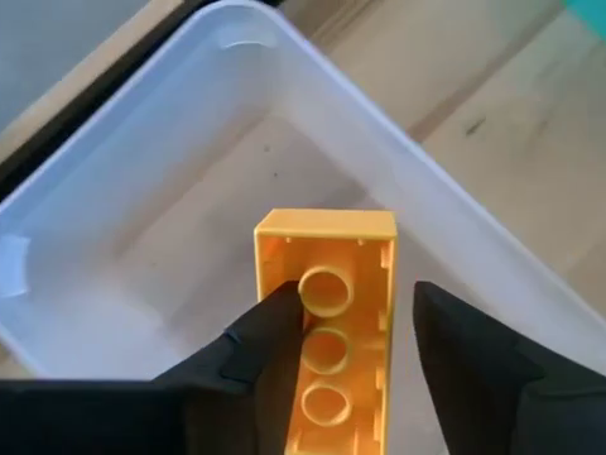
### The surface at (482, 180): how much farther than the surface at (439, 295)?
Roughly 90 millimeters.

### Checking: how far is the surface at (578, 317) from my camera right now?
Roughly 174 millimeters.

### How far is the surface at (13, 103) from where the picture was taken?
Roughly 211 millimeters.

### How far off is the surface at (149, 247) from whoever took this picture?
Roughly 190 millimeters.

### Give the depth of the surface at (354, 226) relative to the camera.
Roughly 97 millimeters.

